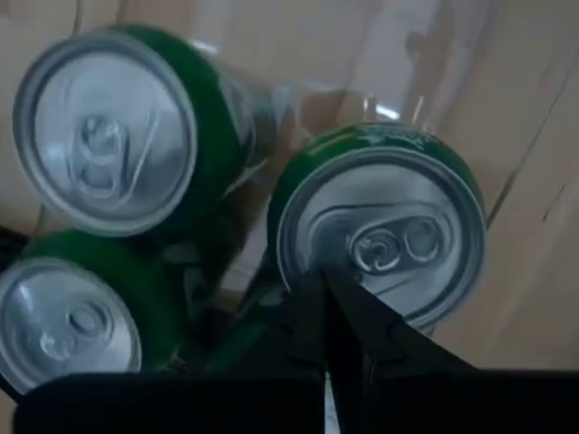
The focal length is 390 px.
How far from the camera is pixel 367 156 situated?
4.01 inches

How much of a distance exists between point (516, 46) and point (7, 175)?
0.30 meters

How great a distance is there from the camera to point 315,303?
0.08 m

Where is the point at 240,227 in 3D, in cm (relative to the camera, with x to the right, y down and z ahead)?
(-3.0, 0.6, 23.8)

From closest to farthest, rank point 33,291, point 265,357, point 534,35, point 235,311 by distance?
point 265,357 < point 33,291 < point 534,35 < point 235,311

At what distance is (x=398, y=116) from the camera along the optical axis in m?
0.21

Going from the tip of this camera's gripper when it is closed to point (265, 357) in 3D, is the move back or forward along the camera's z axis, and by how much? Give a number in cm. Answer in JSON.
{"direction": "back", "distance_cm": 4.9}

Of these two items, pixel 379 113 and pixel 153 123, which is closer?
pixel 153 123

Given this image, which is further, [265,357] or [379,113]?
[379,113]

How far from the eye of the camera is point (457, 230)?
103 mm

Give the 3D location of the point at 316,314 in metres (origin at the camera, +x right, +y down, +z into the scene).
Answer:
(0.005, 0.019, 0.076)

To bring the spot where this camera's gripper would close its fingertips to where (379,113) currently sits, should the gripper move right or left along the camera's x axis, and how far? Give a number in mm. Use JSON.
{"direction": "right", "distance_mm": 41}

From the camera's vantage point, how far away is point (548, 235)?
0.734ft

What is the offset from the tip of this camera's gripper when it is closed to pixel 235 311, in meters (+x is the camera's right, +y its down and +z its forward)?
(-0.043, 0.041, 0.143)

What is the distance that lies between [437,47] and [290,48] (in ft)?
0.25

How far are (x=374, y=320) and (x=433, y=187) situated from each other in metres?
0.04

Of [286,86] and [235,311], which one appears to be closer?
[286,86]

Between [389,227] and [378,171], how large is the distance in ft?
0.05

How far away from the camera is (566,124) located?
20.8 cm

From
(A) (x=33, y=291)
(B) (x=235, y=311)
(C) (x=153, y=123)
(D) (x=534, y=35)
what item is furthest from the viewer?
(B) (x=235, y=311)

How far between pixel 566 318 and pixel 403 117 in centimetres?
15.7

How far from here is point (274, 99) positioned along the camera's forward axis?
218 mm

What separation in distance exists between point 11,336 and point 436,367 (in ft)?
0.50

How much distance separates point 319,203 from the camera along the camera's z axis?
10.4cm

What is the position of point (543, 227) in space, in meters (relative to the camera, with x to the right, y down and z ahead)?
(0.144, 0.006, 0.223)

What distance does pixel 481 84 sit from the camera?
0.677 feet

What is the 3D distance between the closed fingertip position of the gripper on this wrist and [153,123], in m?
0.07
